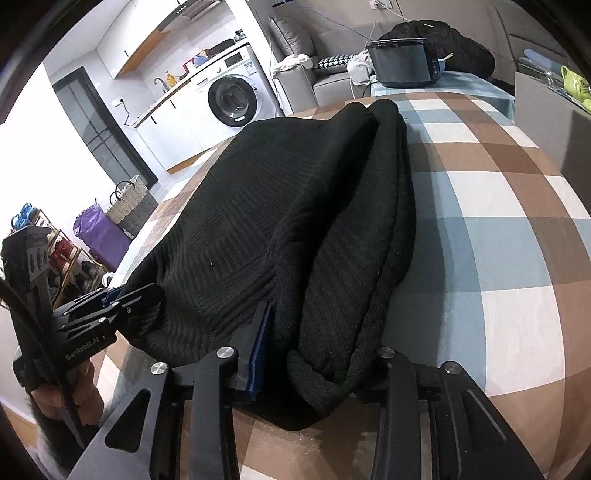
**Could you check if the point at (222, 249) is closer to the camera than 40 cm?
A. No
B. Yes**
B

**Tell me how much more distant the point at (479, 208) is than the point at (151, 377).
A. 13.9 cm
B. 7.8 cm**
B

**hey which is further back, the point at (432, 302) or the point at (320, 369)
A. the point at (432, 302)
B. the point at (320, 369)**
A

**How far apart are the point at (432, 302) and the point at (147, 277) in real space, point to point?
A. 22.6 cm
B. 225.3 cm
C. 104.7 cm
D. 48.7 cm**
A

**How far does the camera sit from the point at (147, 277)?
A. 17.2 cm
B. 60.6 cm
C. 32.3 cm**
A

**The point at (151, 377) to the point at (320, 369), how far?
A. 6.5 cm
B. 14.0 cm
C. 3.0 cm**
A

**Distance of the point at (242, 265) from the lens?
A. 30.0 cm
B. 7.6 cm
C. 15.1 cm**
C

